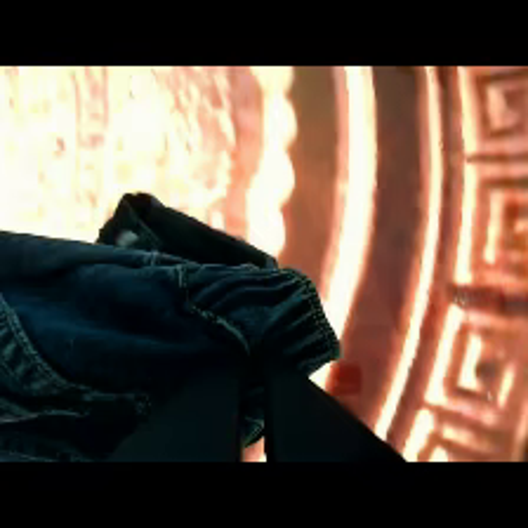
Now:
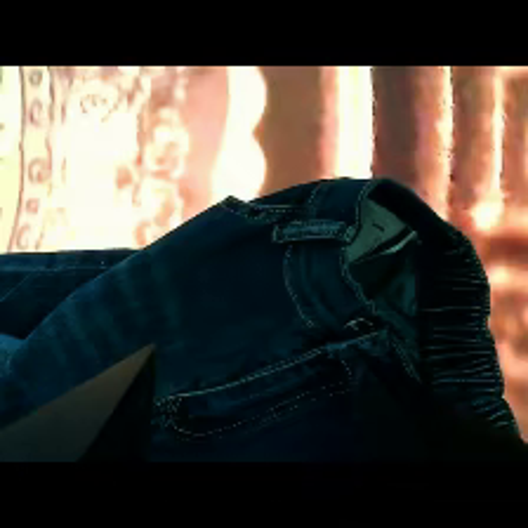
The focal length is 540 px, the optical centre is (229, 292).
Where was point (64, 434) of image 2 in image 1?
on the gripper
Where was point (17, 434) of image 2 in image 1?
on the gripper
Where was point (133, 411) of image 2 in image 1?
on the gripper
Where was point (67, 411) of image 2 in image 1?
on the gripper
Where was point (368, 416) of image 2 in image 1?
on the gripper
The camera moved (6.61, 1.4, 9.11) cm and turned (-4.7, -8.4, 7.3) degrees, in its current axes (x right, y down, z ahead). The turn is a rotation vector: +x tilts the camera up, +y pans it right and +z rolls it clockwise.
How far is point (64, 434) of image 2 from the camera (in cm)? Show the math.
In image 1: it moves with the camera, so can't triangulate
Depth by eye ≈ 10.9 cm
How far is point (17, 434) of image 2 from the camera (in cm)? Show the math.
In image 1: it moves with the camera, so can't triangulate
Depth by eye ≈ 10.9 cm
